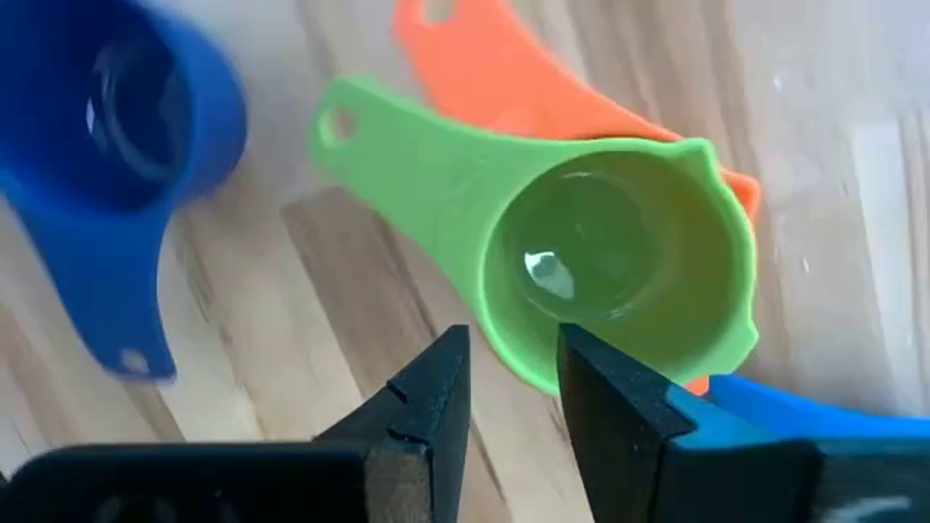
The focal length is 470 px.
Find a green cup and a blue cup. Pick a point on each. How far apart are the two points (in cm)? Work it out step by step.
Green cup: at (611, 269), depth ≈ 17.6 cm
Blue cup: at (131, 131), depth ≈ 18.4 cm
Difference in the image plane ≈ 19.5 cm
Depth difference = 18.4 - 17.6 = 0.8 cm
Total distance = sqrt(difference in the image plane^2 + depth difference^2) = sqrt(19.5^2 + 0.8^2) = 19.5 cm
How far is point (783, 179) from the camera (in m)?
0.18
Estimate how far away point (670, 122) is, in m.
0.18
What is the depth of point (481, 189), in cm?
12.9
